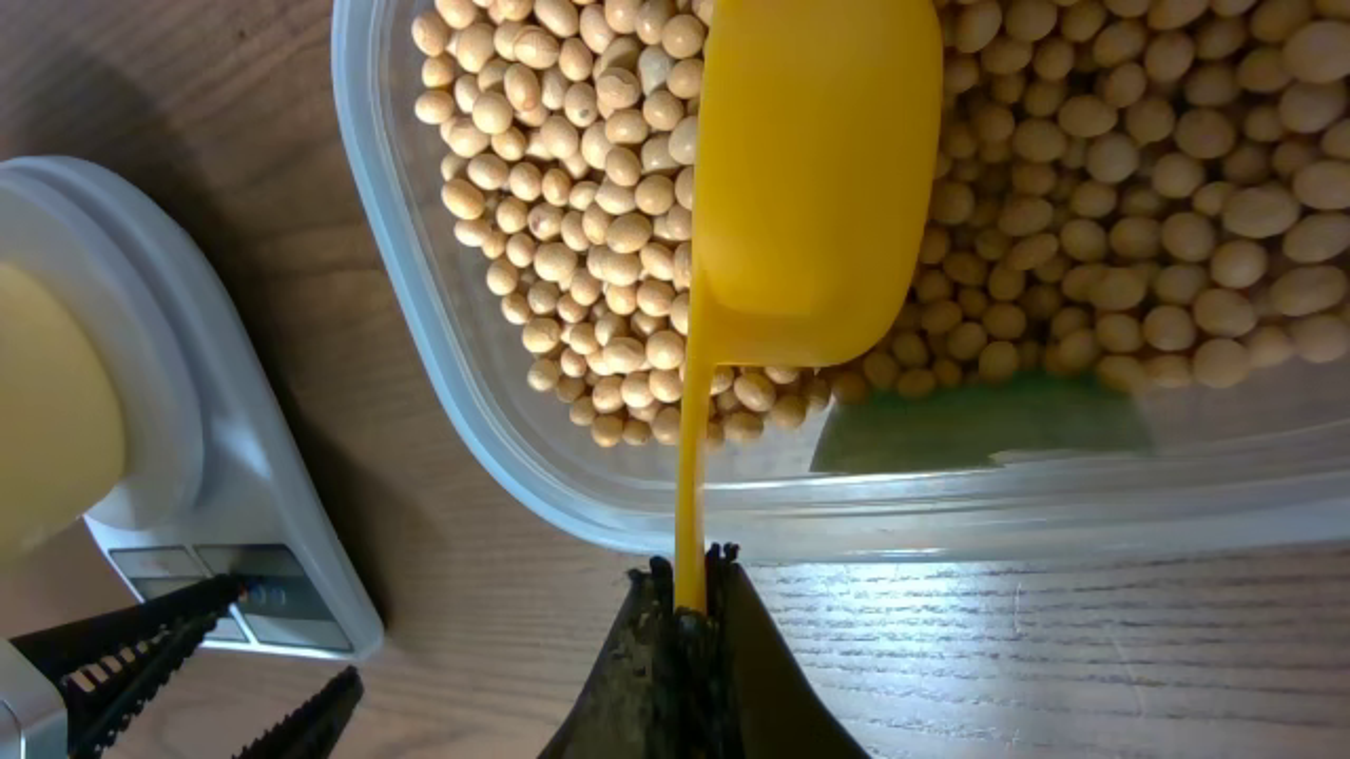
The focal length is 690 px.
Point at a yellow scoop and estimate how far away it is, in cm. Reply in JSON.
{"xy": [823, 70], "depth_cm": 7.5}
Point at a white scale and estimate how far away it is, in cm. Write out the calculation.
Pixel: (207, 513)
Endpoints: (39, 159), (272, 653)
Span in pixels = sqrt((272 - 39)^2 + (653 - 159)^2) = 546 px
Actual span ≈ 21.5 cm
Depth = focal length * actual span / span in pixels = 690 * 21.5 / 546 = 27.2 cm
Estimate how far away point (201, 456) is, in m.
0.249
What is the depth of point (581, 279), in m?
0.122
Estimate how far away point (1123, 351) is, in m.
0.102
